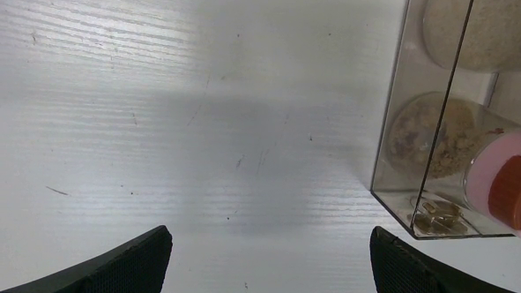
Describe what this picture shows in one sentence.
A gripper's two fingers reach over a pale wood-grain surface, with a clear container at the right edge.
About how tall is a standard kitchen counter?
About 90 centimetres
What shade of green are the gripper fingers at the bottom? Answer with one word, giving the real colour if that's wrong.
Black
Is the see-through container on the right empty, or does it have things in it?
It has things in it.
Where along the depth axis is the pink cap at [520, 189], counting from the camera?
146 millimetres
